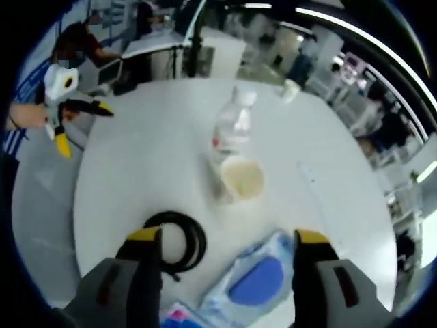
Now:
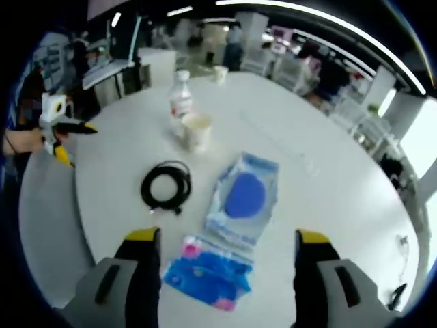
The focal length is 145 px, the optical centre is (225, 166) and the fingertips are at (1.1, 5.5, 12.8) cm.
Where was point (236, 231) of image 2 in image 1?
[231, 315]
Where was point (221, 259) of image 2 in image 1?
out of view
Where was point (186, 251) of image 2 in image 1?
[172, 314]
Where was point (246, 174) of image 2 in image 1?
[272, 259]
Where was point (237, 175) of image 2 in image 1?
[262, 258]
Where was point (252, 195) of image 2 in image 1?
[268, 285]
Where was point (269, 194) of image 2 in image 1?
[285, 285]
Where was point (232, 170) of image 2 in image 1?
[259, 249]
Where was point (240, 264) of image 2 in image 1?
out of view
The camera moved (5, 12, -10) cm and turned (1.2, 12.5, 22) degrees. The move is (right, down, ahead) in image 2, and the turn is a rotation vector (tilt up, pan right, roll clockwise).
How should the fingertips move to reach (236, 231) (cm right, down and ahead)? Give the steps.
Match in image 1: (231, 315)
Lens distortion: too large to triangulate
Depth by eye ~ 24.9 cm
Right of the camera ~ 2.1 cm
Down from the camera ~ 11.9 cm
From the fingertips = (right, down, depth) - fingertips = (2.1, 11.9, 24.9) - (1.1, 5.5, 12.8) = (1.0, 6.4, 12.1) cm
Would closing now pinch that exact spot? no
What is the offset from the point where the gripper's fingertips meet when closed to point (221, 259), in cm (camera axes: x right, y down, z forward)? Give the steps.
Match in image 1: out of view, so can't triangulate
Depth by eye ~ 21.4 cm
Right of the camera ~ -0.7 cm
Down from the camera ~ 16.0 cm
From the fingertips = (right, down, depth) - fingertips = (-0.7, 16.0, 21.4) - (1.1, 5.5, 12.8) = (-1.8, 10.5, 8.6) cm
Would closing now pinch that exact spot? no
